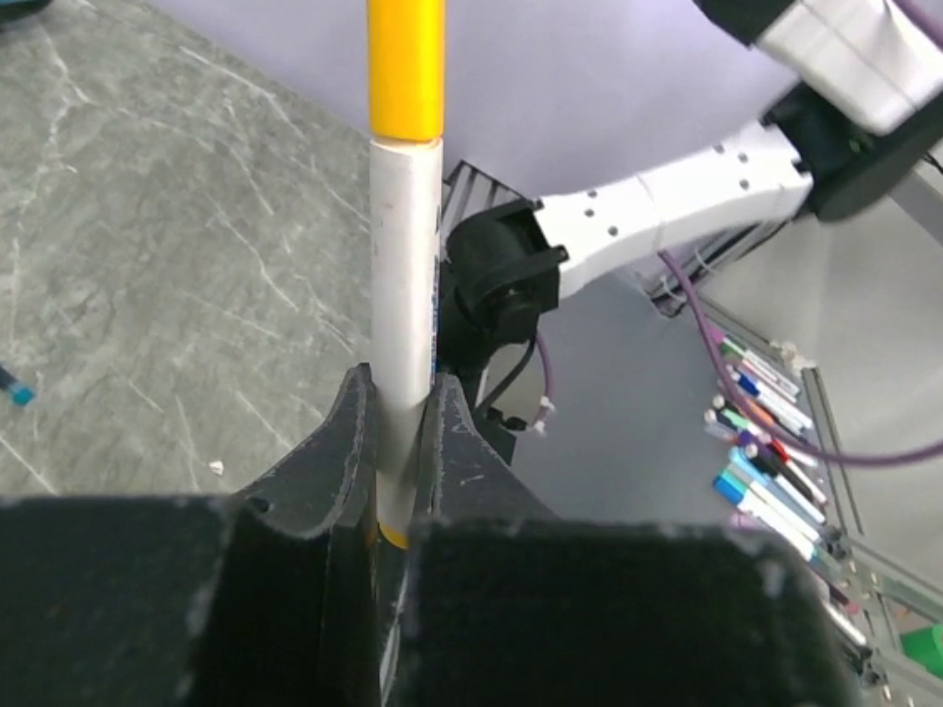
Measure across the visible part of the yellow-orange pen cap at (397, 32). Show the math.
Physical span ≈ 1.1 cm
Endpoints: (368, 32), (443, 32)
Span in the image = 443 − 368 = 75 px
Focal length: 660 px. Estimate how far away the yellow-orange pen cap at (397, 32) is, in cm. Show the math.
Distance = focal length × physical span / span in the image = 660 × 1.1 / 75 = 9.7 cm
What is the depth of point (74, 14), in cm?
60.6
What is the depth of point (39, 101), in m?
0.521
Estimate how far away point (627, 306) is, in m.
0.763
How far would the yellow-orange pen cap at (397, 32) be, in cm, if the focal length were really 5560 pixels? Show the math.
Distance = focal length × physical span / span in the image = 5560 × 1.1 / 75 = 81.5 cm
